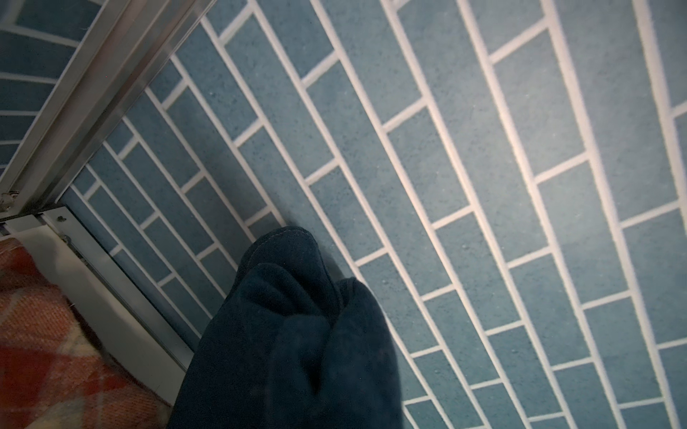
Of pixel column 395, row 21 and pixel column 250, row 97, which sits deeper in the scene?
Pixel column 250, row 97.
Of pixel column 225, row 109 and pixel column 506, row 87, which sits deeper in the scene?
Pixel column 225, row 109.
In the actual world, pixel column 250, row 97 is how far from pixel column 506, row 87? Answer in cm.
20.6 cm.
